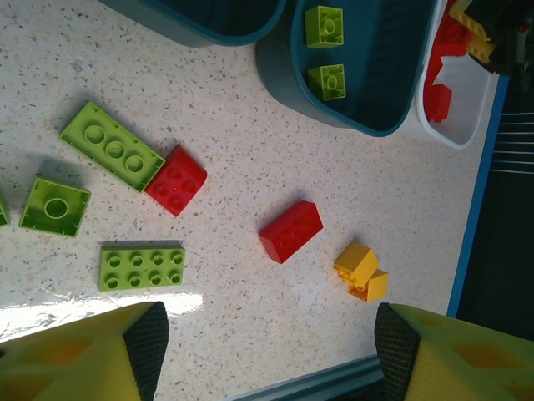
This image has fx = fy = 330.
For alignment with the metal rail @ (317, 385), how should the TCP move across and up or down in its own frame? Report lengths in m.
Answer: right 0.061, down 0.331
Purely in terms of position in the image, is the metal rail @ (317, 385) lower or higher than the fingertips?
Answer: lower
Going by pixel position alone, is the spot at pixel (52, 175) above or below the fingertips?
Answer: above
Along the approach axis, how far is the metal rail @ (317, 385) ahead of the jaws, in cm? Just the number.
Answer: 19.7
